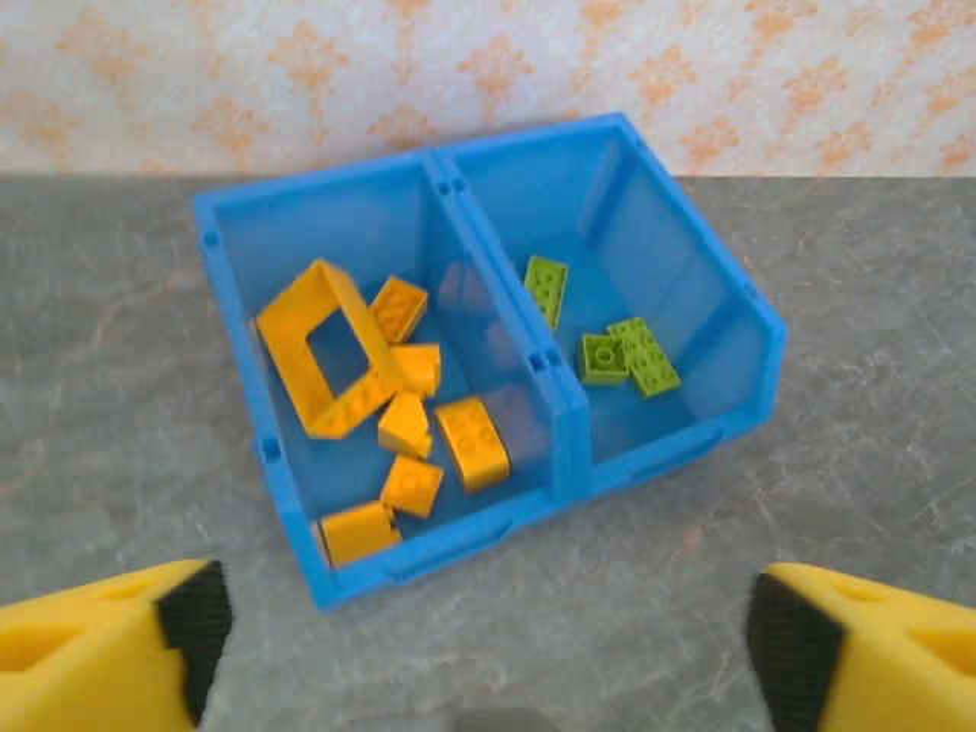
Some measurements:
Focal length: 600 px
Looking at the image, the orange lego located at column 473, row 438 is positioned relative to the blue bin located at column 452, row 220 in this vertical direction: down.
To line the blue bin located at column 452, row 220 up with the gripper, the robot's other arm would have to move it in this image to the right.
